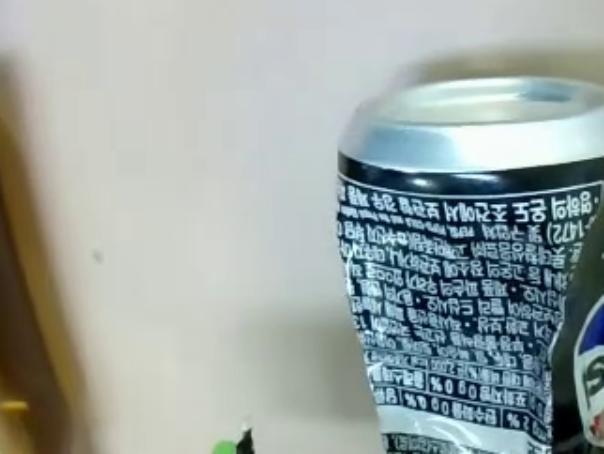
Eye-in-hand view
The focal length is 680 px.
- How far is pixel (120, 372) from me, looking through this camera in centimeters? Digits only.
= 20.1
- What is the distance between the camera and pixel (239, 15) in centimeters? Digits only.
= 15.0
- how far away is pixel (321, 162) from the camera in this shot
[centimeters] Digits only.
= 15.5
